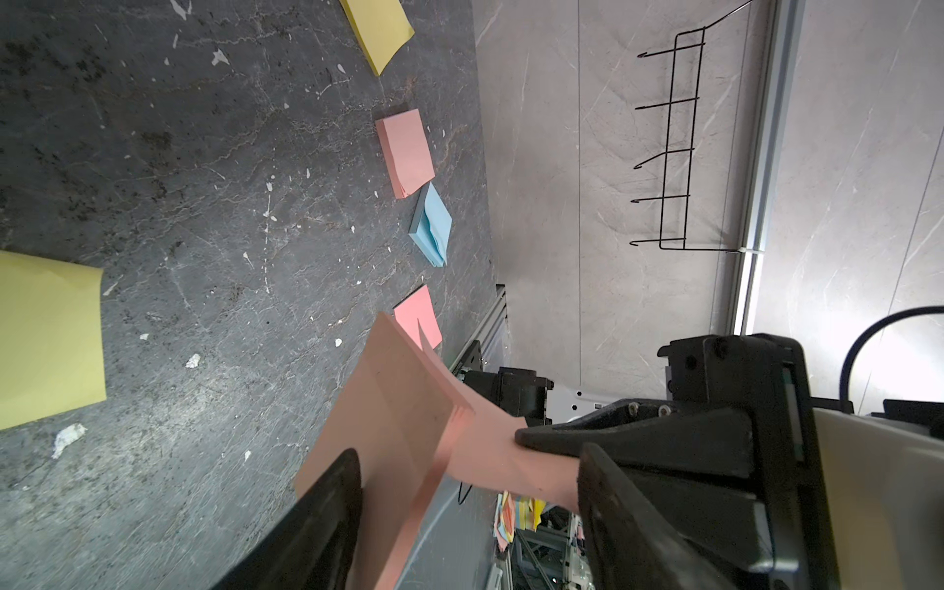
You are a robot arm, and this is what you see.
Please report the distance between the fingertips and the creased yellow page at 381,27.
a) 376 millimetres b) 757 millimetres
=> a
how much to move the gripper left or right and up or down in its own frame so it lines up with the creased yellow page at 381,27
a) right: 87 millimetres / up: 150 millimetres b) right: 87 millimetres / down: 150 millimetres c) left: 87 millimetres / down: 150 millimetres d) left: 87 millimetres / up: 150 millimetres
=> d
